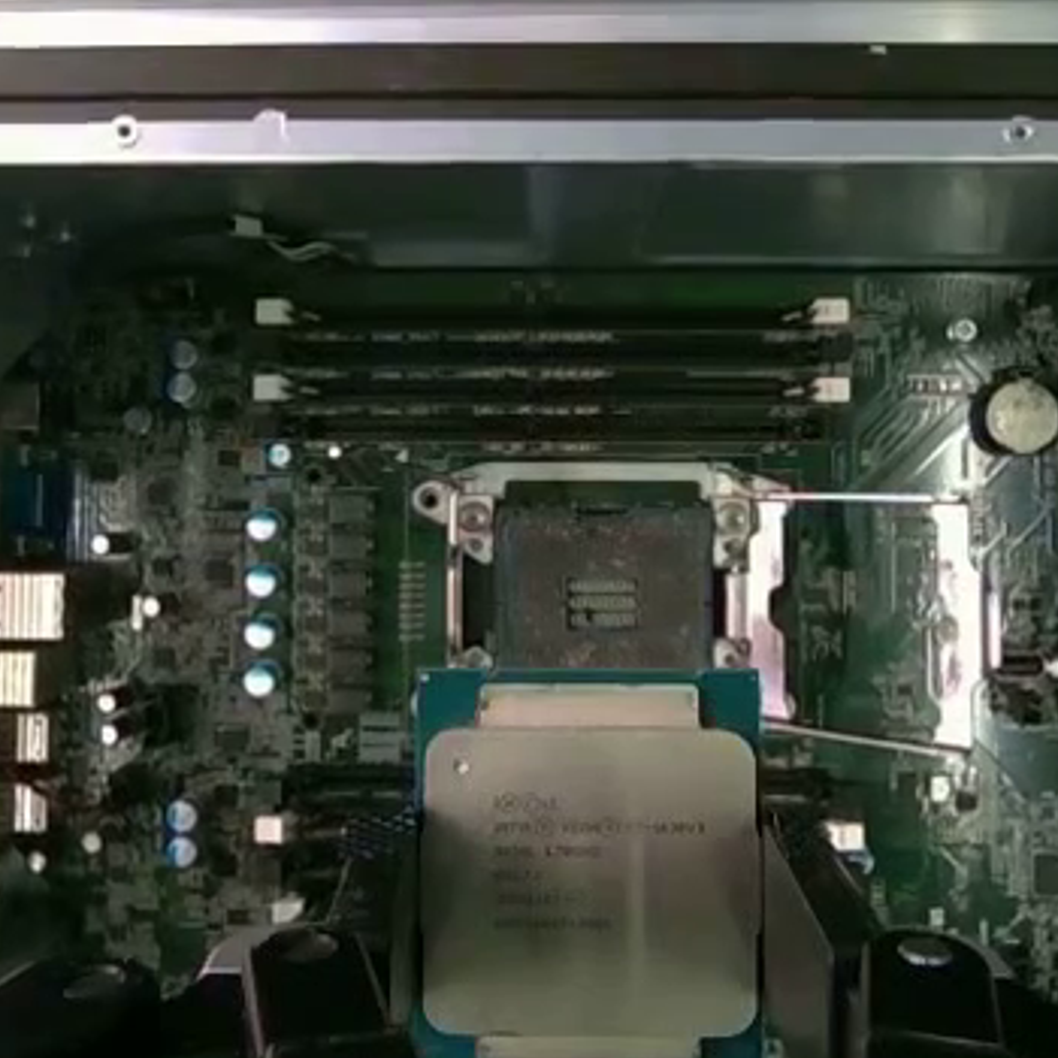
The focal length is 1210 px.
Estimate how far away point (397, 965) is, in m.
0.120
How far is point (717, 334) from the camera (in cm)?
32.8
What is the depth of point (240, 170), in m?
0.188
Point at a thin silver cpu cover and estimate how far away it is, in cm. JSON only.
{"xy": [587, 853], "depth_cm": 15.2}
